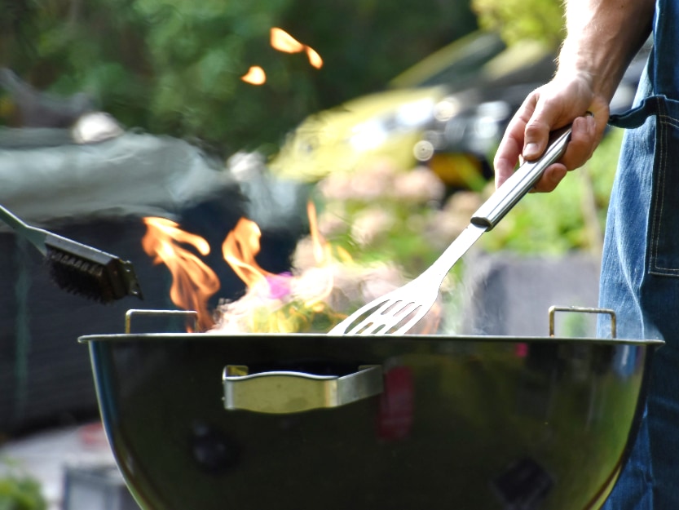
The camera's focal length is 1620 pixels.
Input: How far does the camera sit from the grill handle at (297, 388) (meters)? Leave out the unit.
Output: 1.397
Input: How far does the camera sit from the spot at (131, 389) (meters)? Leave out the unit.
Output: 1.475
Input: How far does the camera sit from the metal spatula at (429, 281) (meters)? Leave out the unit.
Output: 1.587
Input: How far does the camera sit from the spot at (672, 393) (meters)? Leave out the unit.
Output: 1.765
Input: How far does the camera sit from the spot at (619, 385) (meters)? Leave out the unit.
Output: 1.505
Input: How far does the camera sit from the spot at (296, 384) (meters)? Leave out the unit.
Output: 1.395
